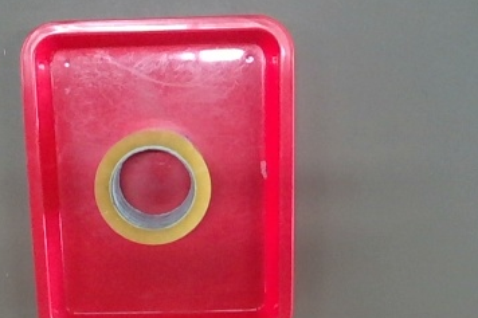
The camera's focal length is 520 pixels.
(1) How wide must the gripper open to fit around the tape at (141, 227)? Round it.
Solution: Width-wise, the tape at (141, 227) comes in at 11 cm.
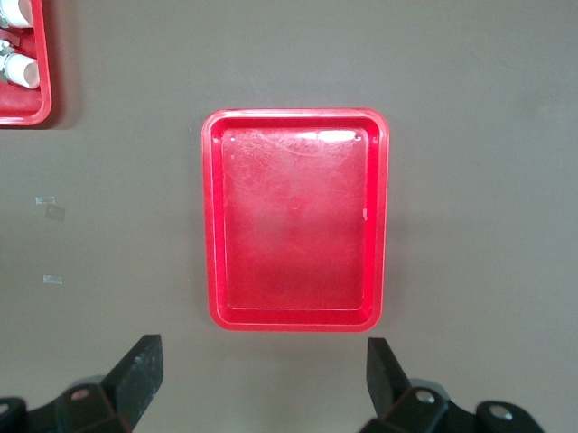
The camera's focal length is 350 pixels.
(2) How wide must the gripper open to fit around the red tray at (295, 178)? Round it.
Solution: Width-wise, the red tray at (295, 178) comes in at 26 cm.
